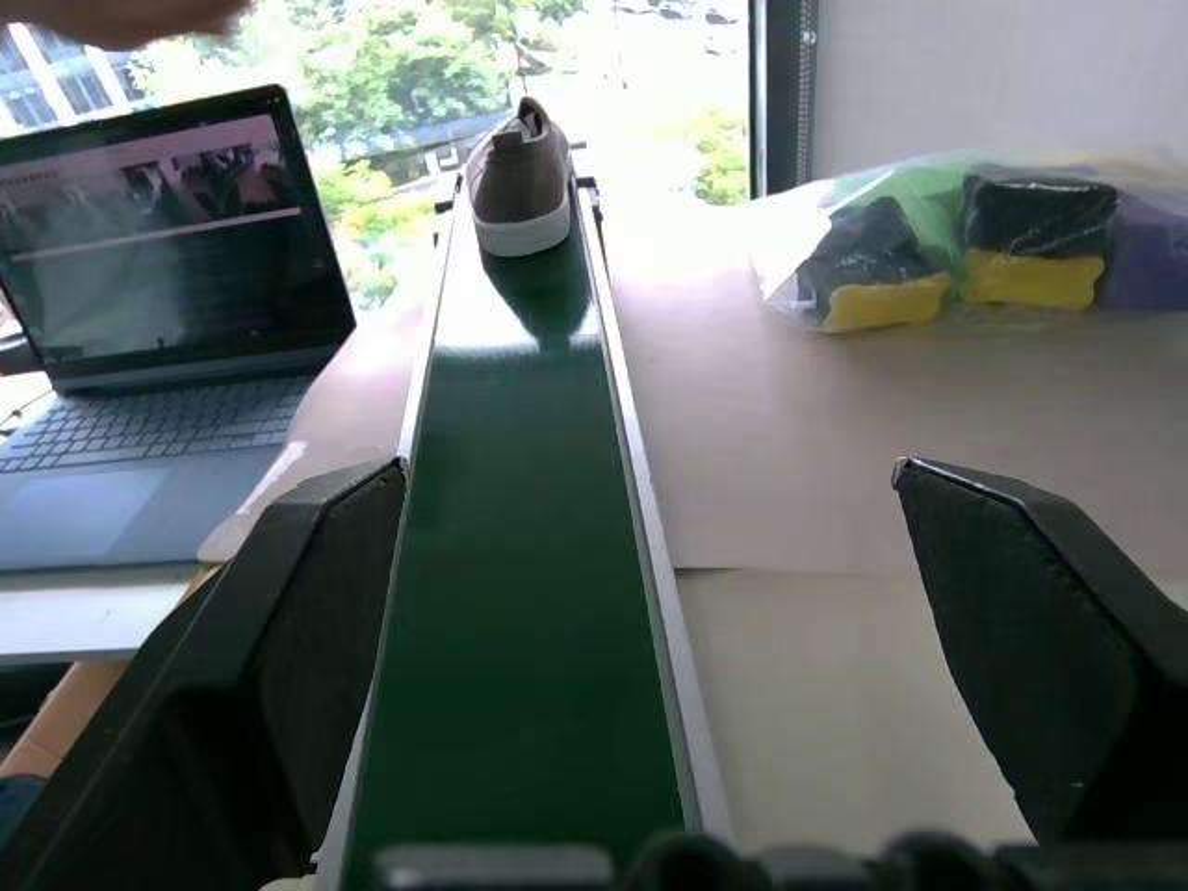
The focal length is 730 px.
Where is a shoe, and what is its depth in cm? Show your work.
Location: (522, 177)
Edge pixels: (503, 125), (540, 251)
Span in pixels = sqrt((540 - 503)^2 + (251 - 125)^2) = 131 px
True span ≈ 6.7 cm
Distance from the camera = focal length * true span / span in pixels = 730 * 6.7 / 131 = 37.3 cm
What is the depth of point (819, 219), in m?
0.416
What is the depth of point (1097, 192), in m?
0.366
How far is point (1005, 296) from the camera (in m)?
0.408
